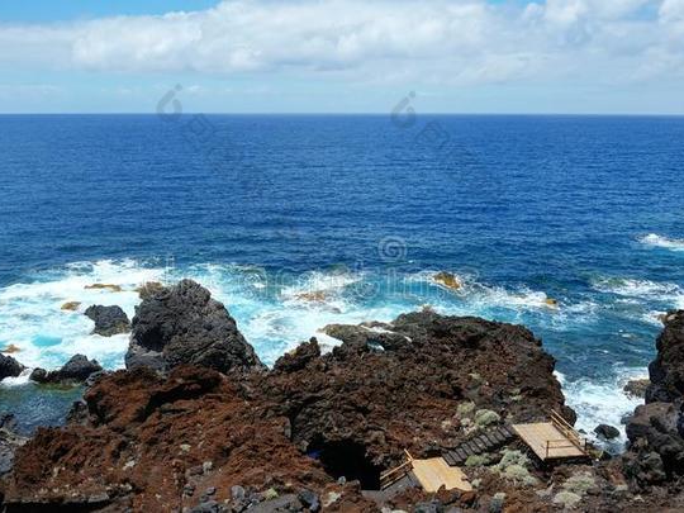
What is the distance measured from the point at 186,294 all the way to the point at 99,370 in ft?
29.9

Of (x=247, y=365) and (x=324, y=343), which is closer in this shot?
(x=247, y=365)

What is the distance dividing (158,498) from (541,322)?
43940 mm

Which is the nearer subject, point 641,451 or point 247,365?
point 641,451

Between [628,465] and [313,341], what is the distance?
21.8 m

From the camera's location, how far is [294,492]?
31098 millimetres

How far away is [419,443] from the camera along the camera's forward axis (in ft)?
123

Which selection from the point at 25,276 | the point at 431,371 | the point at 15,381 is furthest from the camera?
the point at 25,276

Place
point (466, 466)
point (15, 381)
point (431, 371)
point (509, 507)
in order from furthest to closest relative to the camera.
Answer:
point (15, 381) > point (431, 371) > point (466, 466) > point (509, 507)

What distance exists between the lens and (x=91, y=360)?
185 ft

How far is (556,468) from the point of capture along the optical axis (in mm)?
34067

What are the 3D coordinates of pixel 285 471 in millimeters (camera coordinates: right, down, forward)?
(-2713, 10357, 33506)

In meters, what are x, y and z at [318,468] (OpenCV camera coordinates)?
(-1.17, 10.56, 34.82)

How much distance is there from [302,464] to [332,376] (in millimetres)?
9061

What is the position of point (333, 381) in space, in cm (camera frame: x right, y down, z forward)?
(-50, 757, 4212)

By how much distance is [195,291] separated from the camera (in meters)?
58.0

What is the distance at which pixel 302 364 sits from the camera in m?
46.4

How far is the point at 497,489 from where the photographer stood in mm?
32145

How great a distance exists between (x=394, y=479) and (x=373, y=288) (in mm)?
40397

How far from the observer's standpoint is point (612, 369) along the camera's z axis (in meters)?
56.3

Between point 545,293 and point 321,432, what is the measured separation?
42.1m

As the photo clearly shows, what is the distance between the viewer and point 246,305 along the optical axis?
69355 millimetres

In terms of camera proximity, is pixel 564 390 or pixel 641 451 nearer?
pixel 641 451
